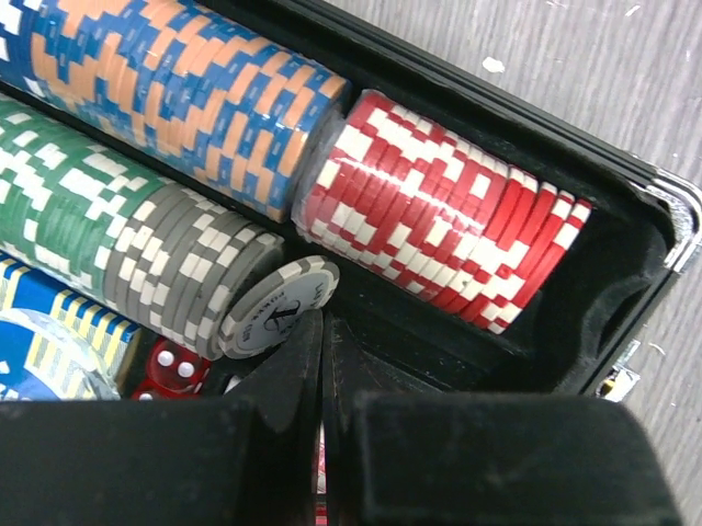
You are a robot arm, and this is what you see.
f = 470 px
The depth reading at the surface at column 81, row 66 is 103 mm.
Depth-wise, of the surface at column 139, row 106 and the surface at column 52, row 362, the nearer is the surface at column 139, row 106.
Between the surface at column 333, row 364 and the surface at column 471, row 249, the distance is 38 mm.
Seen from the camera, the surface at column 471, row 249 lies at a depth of 104 mm.
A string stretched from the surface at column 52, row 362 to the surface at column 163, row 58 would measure 98 mm.
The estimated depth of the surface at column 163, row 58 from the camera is 101 mm.
